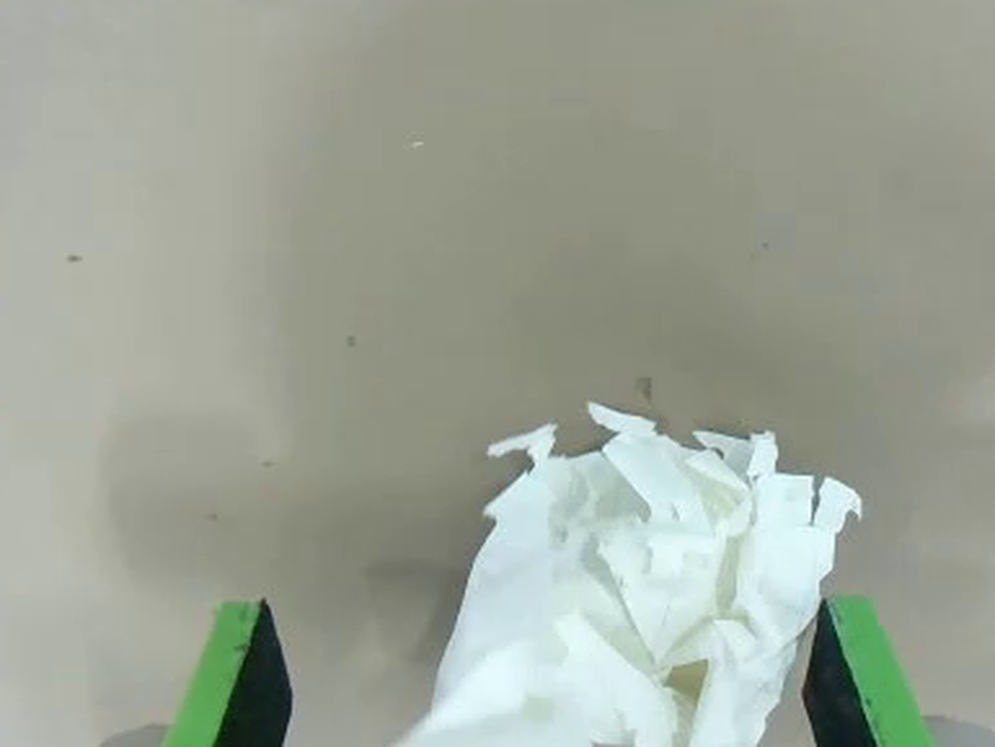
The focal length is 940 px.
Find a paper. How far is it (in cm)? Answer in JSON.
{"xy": [649, 569], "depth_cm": 12.5}
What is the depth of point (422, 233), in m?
0.122
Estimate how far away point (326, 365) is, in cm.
13.1
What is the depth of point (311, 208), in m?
0.119
